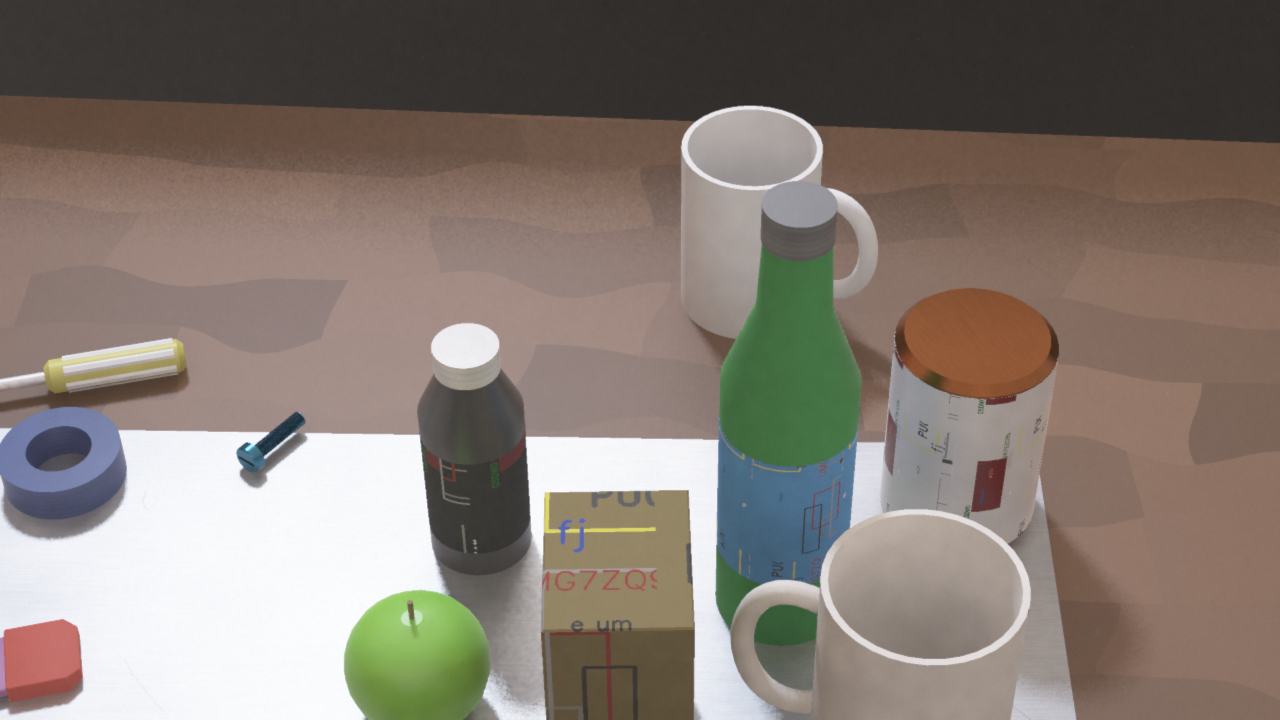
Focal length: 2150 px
<question>How much further from the lens than the bottle at pixel 786,418 is the bolt at pixel 268,443?</question>
<answer>18.1 centimeters</answer>
<question>depth of the mug at pixel 904,610</question>
<answer>92.2 centimeters</answer>
<question>Find the depth of the point at 21,167.</question>
<answer>125.6 centimeters</answer>
<question>Is the point at 139,211 nearer to the camera than the point at 930,482, or the other way round?</question>
<answer>the point at 930,482</answer>
<question>How far back from the lens is the point at 1045,411?</question>
<answer>97.6 centimeters</answer>
<question>Based on this photo, what's the distance between the bottle at pixel 786,418 and the mug at pixel 904,610?</question>
<answer>10.5 centimeters</answer>
<question>How far away does the point at 385,702 sit from the point where this was shot?</question>
<answer>90.9 centimeters</answer>
<question>how far apart the point at 139,211 and the bolt at pixel 268,443</question>
<answer>22.6 centimeters</answer>
